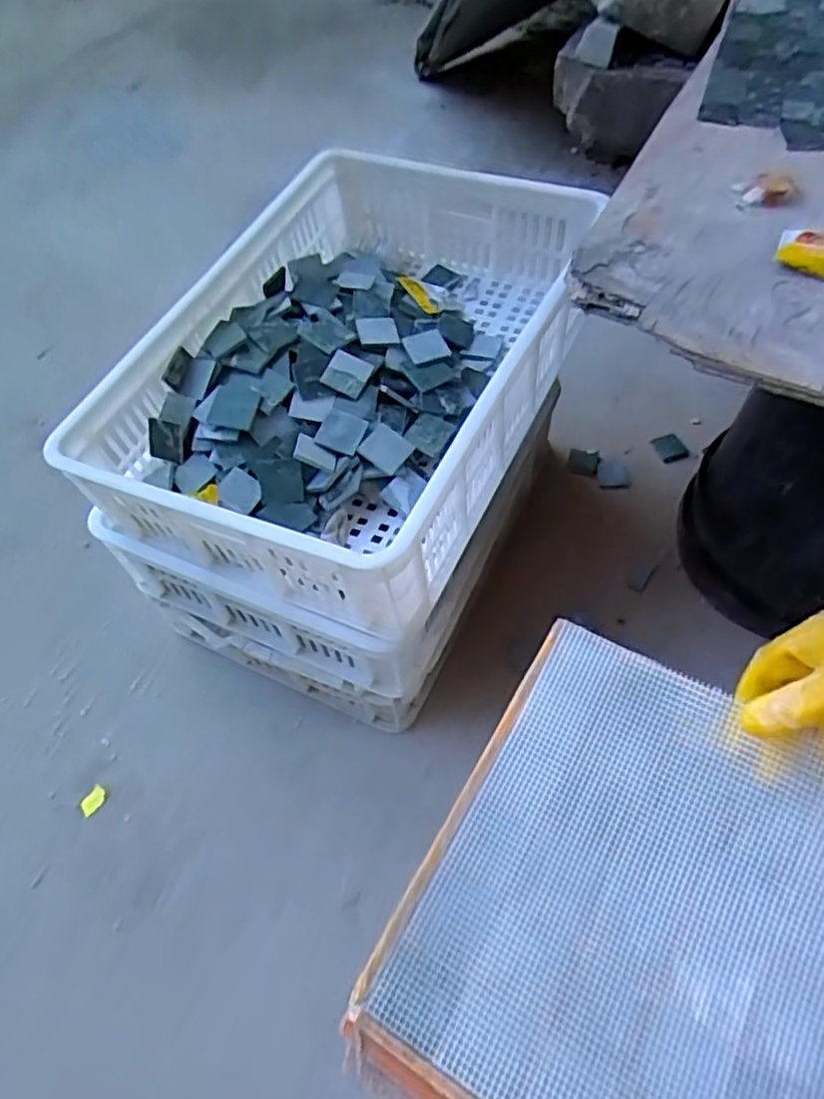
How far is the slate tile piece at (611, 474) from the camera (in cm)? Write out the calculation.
Edges: (596, 474), (629, 474)
True span ≈ 5.7 cm
Apparent span = 629 − 596 = 33 px
Focal length ≈ 680 px
Distance = focal length × true span ÷ apparent span = 680 × 5.7 ÷ 33 = 117.5 cm
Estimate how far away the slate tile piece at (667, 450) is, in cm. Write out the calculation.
Edges: (662, 435), (677, 461)
True span ≈ 5.4 cm
Apparent span = √((677 − 662)² + (461 − 435)²) = 30 px
Distance = focal length × true span ÷ apparent span = 680 × 5.4 ÷ 30 = 122.4 cm
